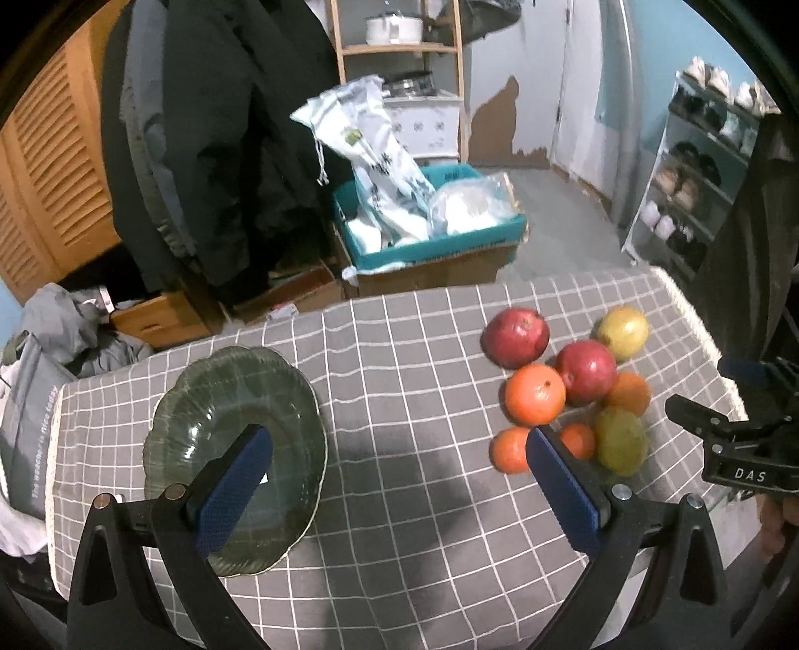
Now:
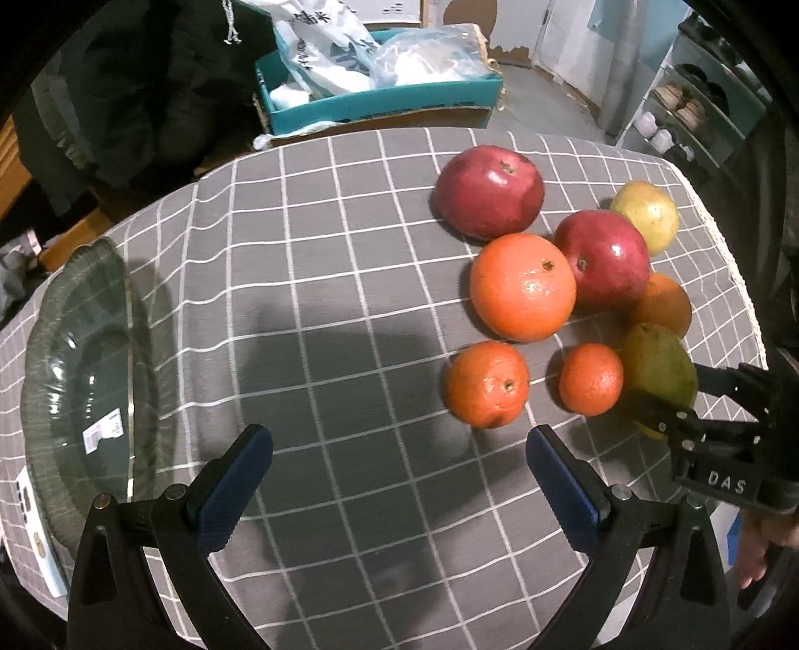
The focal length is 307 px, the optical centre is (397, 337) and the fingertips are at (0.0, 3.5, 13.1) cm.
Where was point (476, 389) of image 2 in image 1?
[508, 451]
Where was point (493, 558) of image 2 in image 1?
[522, 551]
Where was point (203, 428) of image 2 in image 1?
[353, 475]
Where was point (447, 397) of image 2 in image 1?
[493, 458]
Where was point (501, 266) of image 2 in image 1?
[522, 385]
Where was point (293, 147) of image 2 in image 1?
[391, 299]
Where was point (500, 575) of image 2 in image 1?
[526, 563]
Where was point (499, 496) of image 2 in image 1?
[523, 514]
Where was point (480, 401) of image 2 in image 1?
[511, 457]
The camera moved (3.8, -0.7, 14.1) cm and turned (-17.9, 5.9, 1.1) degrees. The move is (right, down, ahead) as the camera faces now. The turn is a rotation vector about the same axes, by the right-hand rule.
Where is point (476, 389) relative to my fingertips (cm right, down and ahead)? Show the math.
In image 1: (508, 451)
Lens distortion: too large to triangulate
Depth by eye ~ 14.1 cm
Right of the camera = (x - centre x) * depth / focal length = (476 - 397) * 14.1 / 307 = 3.6 cm
Down from the camera = (y - centre y) * depth / focal length = (389 - 337) * 14.1 / 307 = 2.4 cm
Offset = (right, down, depth) - fingertips = (3.6, 2.4, 14.1) - (0.0, 3.5, 13.1) = (3.6, -1.1, 1.0) cm
Would closing now pinch that exact spot? maybe
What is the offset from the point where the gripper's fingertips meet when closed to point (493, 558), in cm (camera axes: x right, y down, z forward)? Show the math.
In image 1: (522, 551)
Lens distortion: too large to triangulate
Depth by eye ~ 13.5 cm
Right of the camera ~ 5.5 cm
Down from the camera ~ 12.5 cm
Offset = (right, down, depth) - fingertips = (5.5, 12.5, 13.5) - (0.0, 3.5, 13.1) = (5.5, 9.0, 0.4) cm
Would closing now pinch that exact spot? no
